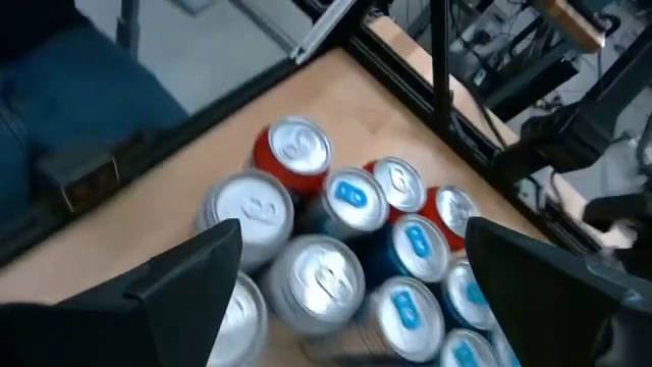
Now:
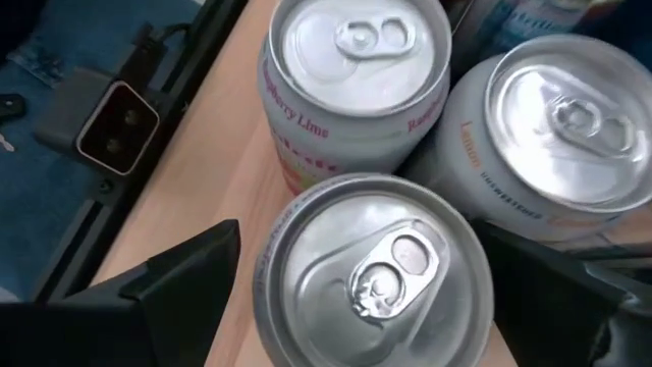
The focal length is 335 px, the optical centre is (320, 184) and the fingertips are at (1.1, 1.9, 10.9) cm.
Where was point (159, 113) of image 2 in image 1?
[116, 178]
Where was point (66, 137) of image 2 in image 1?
[59, 179]
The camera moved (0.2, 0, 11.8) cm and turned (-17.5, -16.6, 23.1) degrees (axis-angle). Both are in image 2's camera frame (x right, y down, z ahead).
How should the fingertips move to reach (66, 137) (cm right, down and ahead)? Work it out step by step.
In image 1: (59, 179)
Lens distortion: small
Without the rotation = (59, 179) rotated by (17.5, 16.6, -23.1) degrees = (183, 157)
Disparity in x = 183 − 66 = 117 px
Pixels from centre = 183 − 320 = -137 px
Depth = (focal length × move right − pixels from centre × move ahead) ÷ disparity = (335 × 0.2 − (-137) × 11.8) ÷ 117 = (67 − (-1616.6)) ÷ 117 = 1683.6 ÷ 117 = 14.4 cm
Right of the camera = (x − centre x) × depth ÷ focal length = (66 − 320) × 14.4 ÷ 335 = -10.9 cm
Down from the camera = (y − centre y) × depth ÷ focal length = (137 − 184) × 14.4 ÷ 335 = -2.0 cm
From the fingertips = (right, down, depth) − fingertips = (-10.9, -2.0, 14.4) − (1.1, 1.9, 10.9) = (-12.0, -3.9, 3.5) cm
Between the fingers? no
